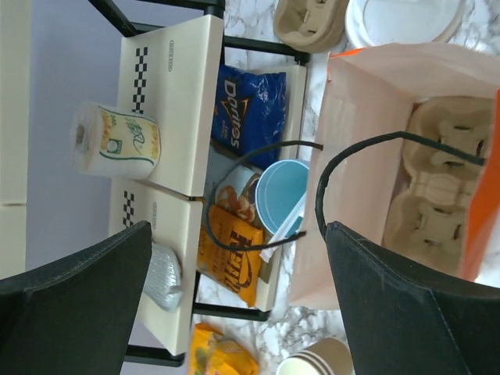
- jaw tips to the white lid at pixel (391, 21) forward along the approach axis (mm): 182
- the blue cup at pixel (282, 183) forward separation from the jaw tips along the gripper's axis (mm): 218
- the blue cup at pixel (282, 183) left or right of hand: right
